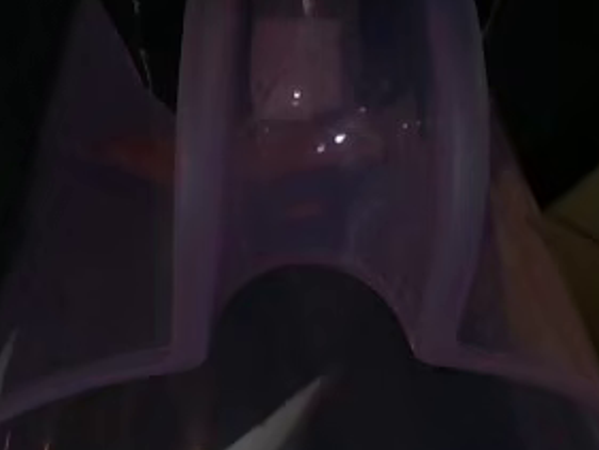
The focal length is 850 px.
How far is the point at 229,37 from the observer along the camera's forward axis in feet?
0.256

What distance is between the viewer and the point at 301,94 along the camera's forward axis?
8.2 centimetres

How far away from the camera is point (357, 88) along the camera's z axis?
8.2cm

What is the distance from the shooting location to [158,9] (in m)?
0.073

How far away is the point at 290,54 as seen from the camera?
8.1cm

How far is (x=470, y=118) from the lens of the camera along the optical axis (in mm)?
78
